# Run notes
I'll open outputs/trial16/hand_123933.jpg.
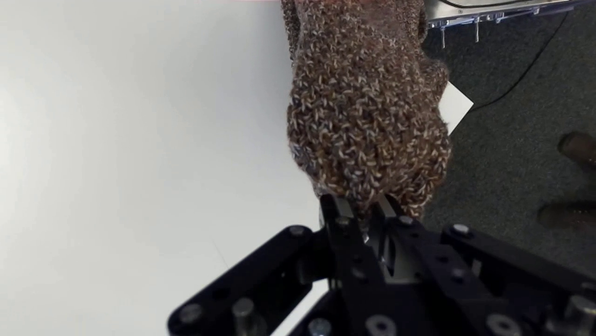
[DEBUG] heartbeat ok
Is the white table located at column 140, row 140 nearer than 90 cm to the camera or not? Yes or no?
yes
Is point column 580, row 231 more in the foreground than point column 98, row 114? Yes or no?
no
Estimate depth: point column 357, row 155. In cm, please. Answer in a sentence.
The camera is 15.0 cm from point column 357, row 155.
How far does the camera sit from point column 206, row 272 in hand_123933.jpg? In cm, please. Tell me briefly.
Estimated at 58.6 cm.
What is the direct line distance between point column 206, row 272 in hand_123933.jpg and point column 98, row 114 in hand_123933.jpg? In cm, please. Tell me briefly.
Looks like 32.7 cm.
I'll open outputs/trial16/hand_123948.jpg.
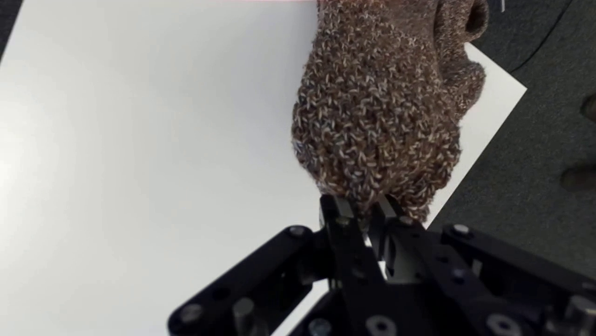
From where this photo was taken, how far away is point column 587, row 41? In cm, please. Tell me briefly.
135.5 cm.
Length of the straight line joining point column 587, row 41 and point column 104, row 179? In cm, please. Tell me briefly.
Best guess: 185.1 cm.
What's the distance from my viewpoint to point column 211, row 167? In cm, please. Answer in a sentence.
It's 53.2 cm away.
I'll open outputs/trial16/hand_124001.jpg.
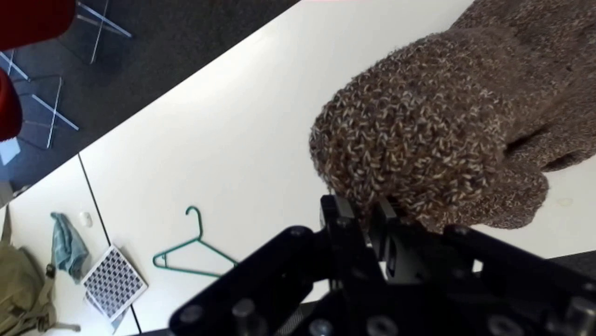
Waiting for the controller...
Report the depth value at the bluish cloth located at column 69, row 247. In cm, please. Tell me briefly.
Close to 127.8 cm.
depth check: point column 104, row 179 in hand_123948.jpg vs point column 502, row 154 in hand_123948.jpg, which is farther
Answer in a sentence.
That would be point column 502, row 154 in hand_123948.jpg.
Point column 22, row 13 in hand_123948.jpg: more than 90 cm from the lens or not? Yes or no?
no
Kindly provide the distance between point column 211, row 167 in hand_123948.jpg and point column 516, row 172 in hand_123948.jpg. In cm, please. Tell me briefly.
Looks like 152.7 cm.
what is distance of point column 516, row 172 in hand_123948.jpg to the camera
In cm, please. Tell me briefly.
About 149.8 cm from the camera.
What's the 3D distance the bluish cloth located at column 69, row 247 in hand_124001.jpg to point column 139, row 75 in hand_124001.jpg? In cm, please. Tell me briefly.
About 132.0 cm, straight-line.
